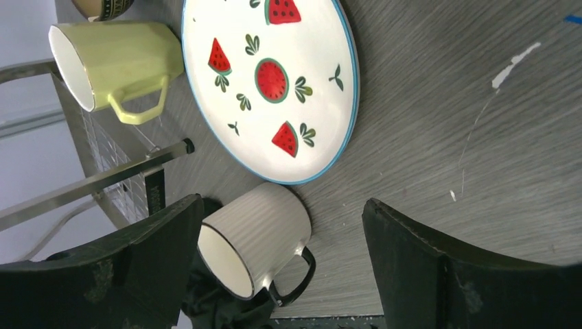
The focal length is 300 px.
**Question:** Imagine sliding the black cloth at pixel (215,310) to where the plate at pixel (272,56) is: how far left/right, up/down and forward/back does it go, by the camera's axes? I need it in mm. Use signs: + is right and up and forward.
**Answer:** (92, 300, -175)

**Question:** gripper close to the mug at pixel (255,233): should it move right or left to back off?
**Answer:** right

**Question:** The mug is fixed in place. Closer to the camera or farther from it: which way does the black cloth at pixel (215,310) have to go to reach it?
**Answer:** closer

